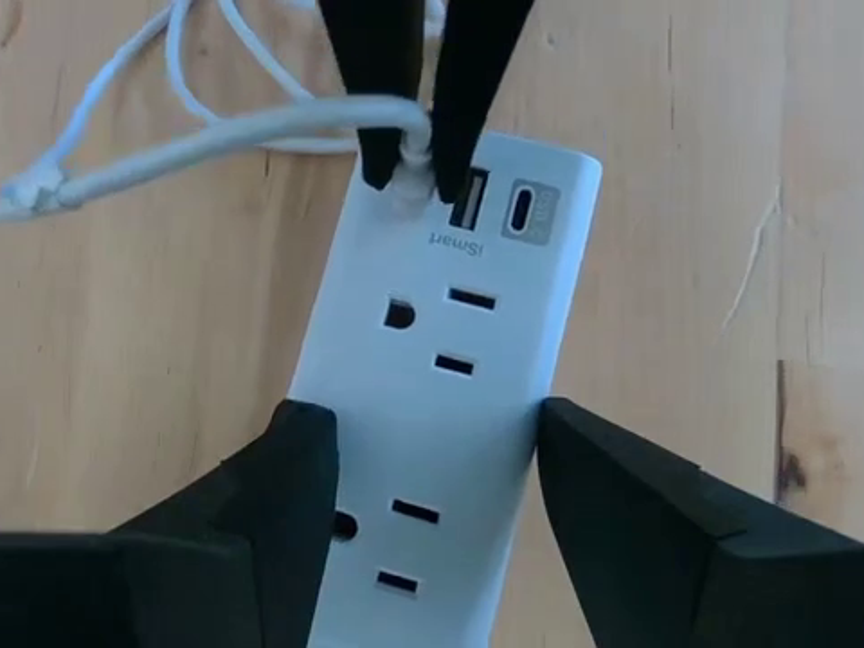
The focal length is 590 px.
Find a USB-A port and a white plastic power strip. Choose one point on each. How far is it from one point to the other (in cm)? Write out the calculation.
USB-A port: pixel (467, 209), depth ~ 10.0 cm
White plastic power strip: pixel (434, 333), depth ~ 9.8 cm
Gap across the image ~ 2.2 cm
Depth gap = 10.0 - 9.8 = 0.2 cm
Straight-line distance = sqrt(gap across the image**2 + depth gap**2) = sqrt(2.2**2 + 0.2**2) = 2.2 cm
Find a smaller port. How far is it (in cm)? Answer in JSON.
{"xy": [522, 204], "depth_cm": 10.0}
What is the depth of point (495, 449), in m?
0.096
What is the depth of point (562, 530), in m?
0.088
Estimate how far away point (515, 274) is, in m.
0.099
